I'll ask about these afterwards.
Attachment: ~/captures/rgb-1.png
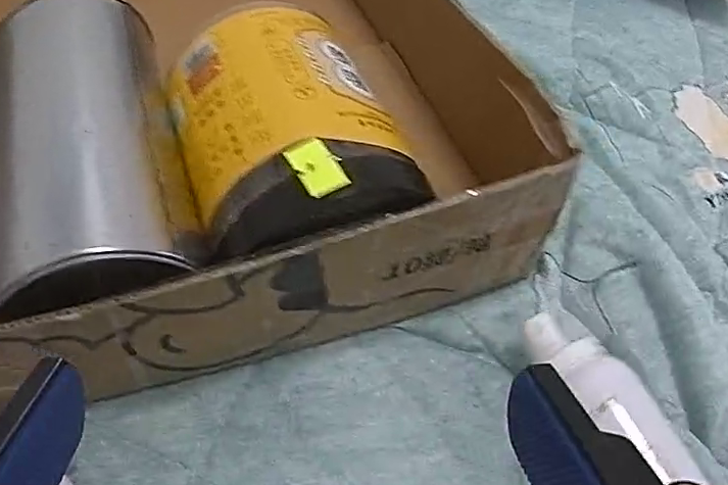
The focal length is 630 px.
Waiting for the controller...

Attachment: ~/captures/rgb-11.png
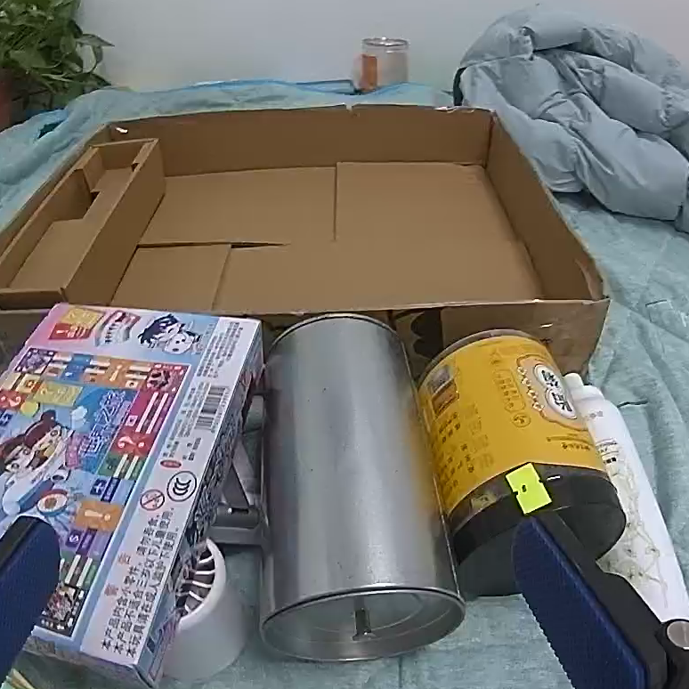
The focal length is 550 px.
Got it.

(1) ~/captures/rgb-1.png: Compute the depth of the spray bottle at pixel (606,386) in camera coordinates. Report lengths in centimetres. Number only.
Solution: 19.6
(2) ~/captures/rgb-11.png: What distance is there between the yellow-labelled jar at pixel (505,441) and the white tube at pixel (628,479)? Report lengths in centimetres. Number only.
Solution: 8.9
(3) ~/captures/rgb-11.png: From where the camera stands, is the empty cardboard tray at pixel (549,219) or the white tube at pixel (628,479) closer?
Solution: white tube
